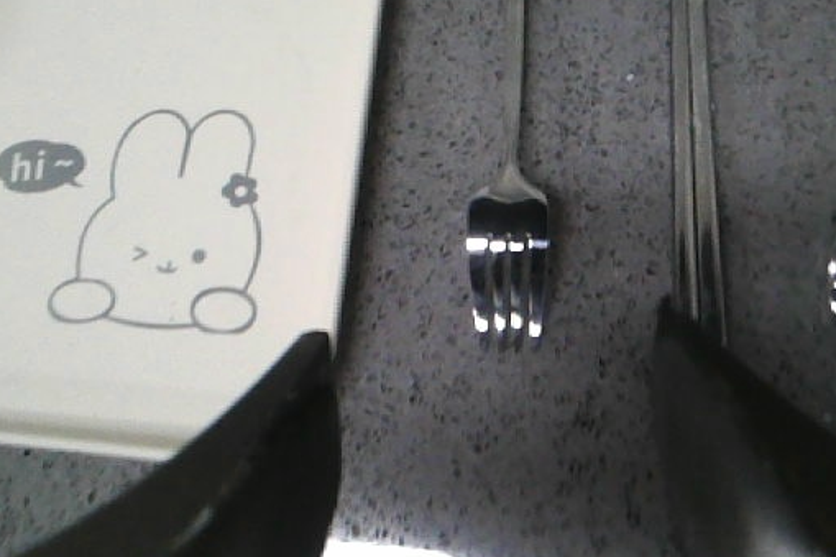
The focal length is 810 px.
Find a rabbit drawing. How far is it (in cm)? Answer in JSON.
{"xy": [168, 248], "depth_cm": 25.8}
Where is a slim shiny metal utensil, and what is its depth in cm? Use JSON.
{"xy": [698, 243], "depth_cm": 23.8}
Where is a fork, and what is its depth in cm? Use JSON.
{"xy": [508, 243], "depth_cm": 23.4}
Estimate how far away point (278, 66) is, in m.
0.274
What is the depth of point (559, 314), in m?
0.239
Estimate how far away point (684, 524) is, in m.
0.103
